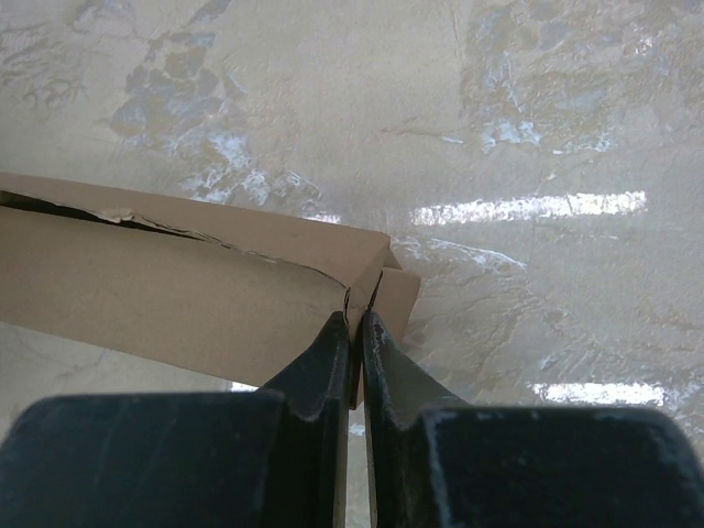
**Question:** Estimate the true distance between the spot at pixel (215, 184) and the spot at pixel (217, 217). Tell me briefly.
**Answer:** approx 10.8 cm

**Question:** Find the distance between the spot at pixel (116, 360) and the spot at pixel (462, 67). Answer in a sentence.
**Answer:** I'd say 27.4 cm.

**Question:** Tell me the distance from the camera to the spot at pixel (166, 385). Tell me briefly.
**Answer:** About 26.8 cm.

